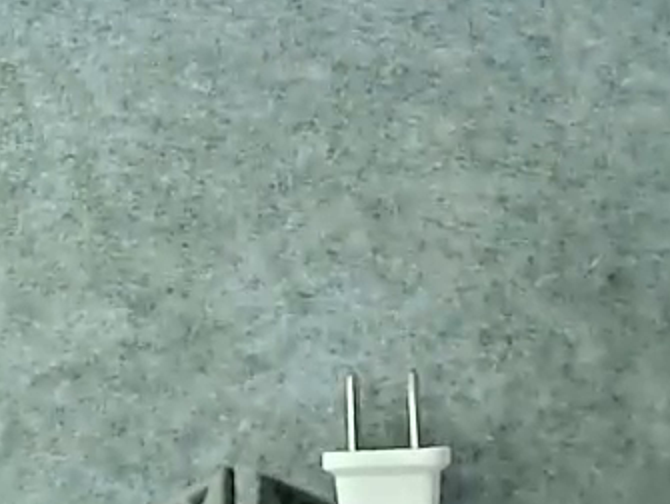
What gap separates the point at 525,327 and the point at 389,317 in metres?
0.028

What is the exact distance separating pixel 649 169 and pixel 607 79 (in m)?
0.024

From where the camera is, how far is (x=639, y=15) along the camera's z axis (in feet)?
0.717

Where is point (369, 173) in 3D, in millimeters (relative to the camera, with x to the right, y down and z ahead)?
(7, -17, 201)

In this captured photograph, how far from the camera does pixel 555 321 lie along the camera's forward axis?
186mm

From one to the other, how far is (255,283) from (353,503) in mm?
52

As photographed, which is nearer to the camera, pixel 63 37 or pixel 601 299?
pixel 601 299

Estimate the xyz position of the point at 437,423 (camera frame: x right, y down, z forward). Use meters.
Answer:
(0.020, 0.034, 0.177)

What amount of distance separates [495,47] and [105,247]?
0.099m

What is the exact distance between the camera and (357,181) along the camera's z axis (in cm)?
20.0

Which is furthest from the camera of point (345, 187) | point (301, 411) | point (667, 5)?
point (667, 5)

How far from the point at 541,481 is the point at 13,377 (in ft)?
0.348

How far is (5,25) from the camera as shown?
0.716ft

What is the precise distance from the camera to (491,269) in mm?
191

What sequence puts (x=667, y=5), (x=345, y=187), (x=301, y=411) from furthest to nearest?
(x=667, y=5) → (x=345, y=187) → (x=301, y=411)

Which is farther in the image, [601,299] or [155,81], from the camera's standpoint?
[155,81]

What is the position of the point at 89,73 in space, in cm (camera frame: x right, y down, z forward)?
(-5.6, -4.1, 21.2)

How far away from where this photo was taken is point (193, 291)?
188 millimetres

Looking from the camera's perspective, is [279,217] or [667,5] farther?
[667,5]

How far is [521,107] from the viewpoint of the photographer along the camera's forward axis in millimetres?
208

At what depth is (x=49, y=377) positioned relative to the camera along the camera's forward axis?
18.0 cm

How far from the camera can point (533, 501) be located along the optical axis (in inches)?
6.71
